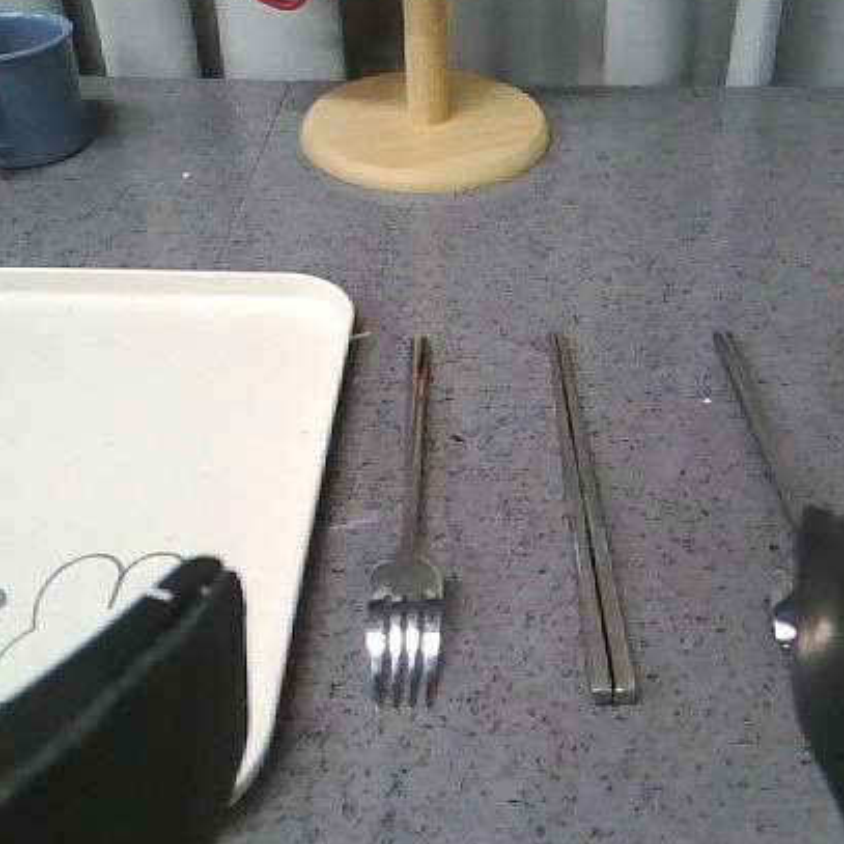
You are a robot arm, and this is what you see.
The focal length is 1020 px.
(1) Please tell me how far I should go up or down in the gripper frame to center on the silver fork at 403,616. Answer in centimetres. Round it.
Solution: down: 13 centimetres
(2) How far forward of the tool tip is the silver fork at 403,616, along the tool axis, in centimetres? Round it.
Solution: 18 centimetres
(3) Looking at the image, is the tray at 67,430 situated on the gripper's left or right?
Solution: left
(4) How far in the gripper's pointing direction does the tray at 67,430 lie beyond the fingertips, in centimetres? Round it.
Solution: 26 centimetres
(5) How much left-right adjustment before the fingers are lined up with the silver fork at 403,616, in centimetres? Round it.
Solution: left: 4 centimetres
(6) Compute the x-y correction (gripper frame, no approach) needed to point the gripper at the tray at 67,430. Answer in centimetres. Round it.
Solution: left: 18 centimetres / down: 10 centimetres
